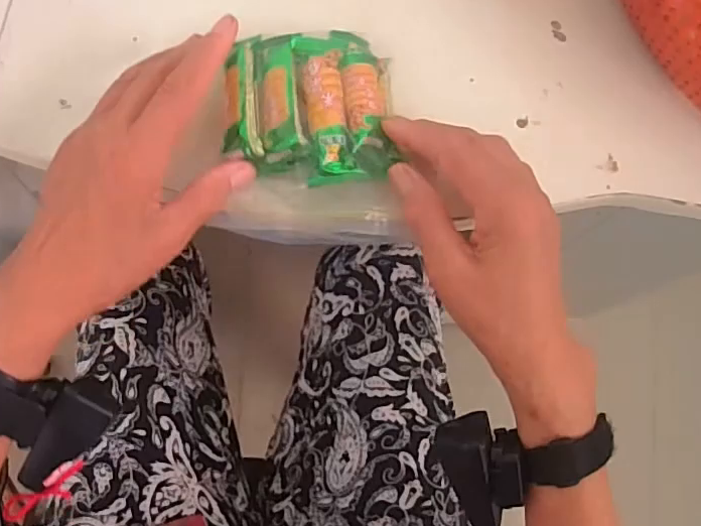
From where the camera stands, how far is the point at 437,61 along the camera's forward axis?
409 mm

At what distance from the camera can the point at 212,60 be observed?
29.2cm

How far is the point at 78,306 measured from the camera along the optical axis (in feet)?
0.91

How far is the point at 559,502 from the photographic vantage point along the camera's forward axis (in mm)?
311

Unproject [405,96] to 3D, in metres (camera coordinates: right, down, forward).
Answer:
(0.038, -0.109, 0.398)

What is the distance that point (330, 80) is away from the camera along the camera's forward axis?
1.113ft

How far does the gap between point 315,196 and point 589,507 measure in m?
0.23

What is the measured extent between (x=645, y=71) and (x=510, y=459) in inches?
12.93

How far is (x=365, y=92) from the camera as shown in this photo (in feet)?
1.14

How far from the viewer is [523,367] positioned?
30.3cm

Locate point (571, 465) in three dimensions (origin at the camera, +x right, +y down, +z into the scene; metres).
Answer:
(0.120, 0.104, 0.304)

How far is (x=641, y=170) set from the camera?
41.8cm

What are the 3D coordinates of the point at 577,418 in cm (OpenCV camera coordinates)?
(12.3, 8.1, 31.1)

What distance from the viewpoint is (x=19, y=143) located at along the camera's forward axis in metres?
0.35
